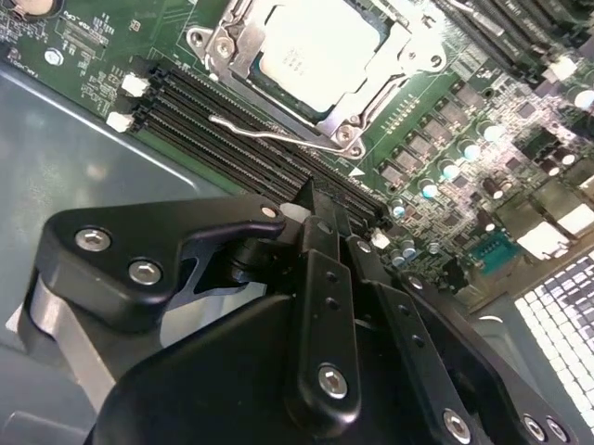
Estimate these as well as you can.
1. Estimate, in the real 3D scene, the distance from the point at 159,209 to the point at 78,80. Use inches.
5.3
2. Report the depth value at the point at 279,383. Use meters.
0.067
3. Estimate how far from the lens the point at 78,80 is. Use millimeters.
180
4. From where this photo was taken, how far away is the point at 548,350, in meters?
0.178
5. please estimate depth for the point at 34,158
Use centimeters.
19.2
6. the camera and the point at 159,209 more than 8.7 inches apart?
No.
